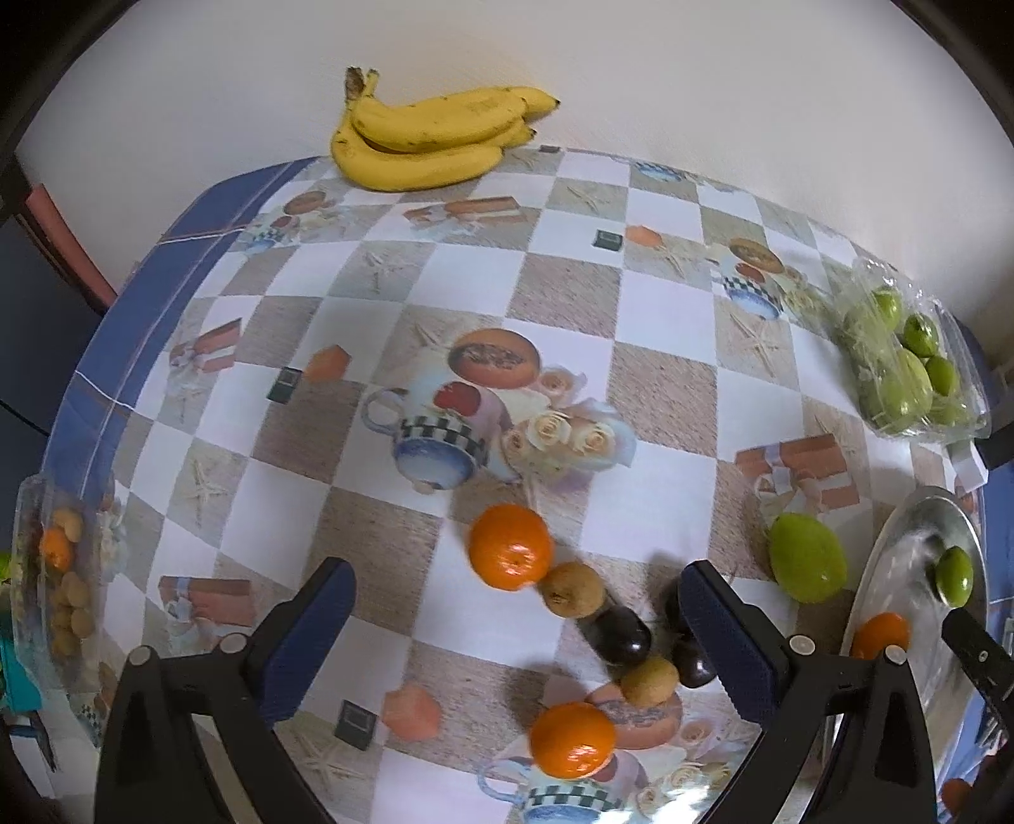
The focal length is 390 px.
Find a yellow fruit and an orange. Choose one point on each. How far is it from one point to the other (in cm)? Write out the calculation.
Yellow fruit: pixel (431, 124), depth ≈ 24.5 cm
Orange: pixel (508, 542), depth ≈ 15.4 cm
Gap across the image ≈ 32.3 cm
Depth gap = 24.5 - 15.4 = 9.1 cm
Straight-line distance = sqrt(gap across the image^2 + depth gap^2) = sqrt(32.3^2 + 9.1^2) = 33.6 cm
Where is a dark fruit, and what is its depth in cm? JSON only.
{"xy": [688, 656], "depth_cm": 14.2}
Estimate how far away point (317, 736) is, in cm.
14.3
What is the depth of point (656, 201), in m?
0.276
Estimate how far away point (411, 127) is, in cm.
24.5
